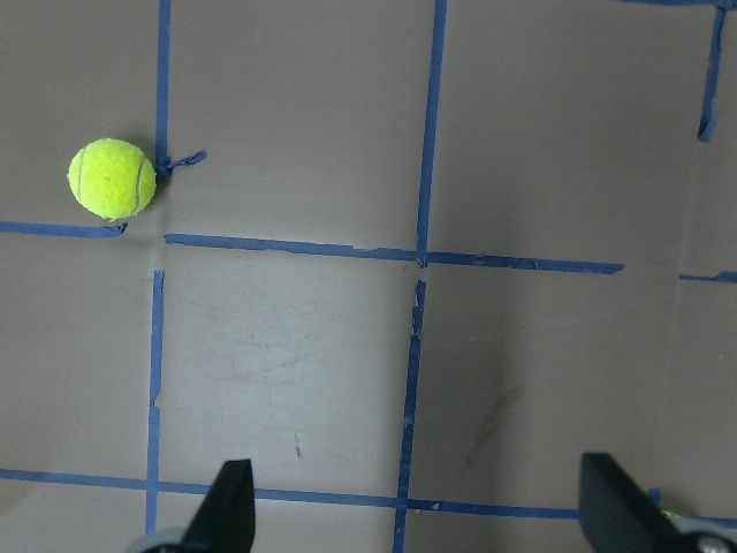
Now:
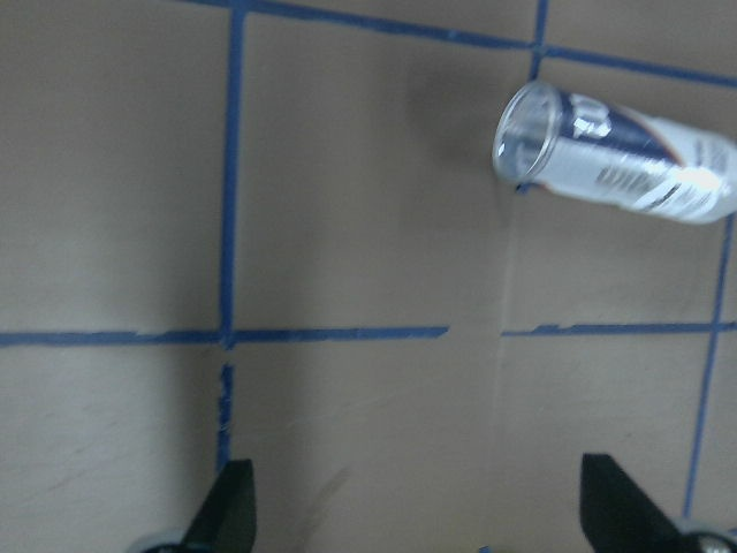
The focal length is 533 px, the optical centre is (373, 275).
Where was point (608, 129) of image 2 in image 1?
out of view
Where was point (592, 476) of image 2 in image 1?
on the gripper
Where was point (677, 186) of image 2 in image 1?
out of view
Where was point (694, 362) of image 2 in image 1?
out of view
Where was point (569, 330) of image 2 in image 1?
out of view
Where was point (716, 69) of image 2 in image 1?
out of view
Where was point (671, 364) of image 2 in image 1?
out of view
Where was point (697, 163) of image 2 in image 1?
out of view
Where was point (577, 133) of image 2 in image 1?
out of view
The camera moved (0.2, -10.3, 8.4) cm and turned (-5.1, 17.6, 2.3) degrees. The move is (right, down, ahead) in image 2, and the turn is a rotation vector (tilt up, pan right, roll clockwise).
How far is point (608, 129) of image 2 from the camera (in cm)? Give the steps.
Same point in image 1: out of view, so can't triangulate
Estimated depth ~ 38.7 cm
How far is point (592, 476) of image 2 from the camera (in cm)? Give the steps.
Same point in image 1: it moves with the camera, so can't triangulate
Estimated depth ~ 13.9 cm
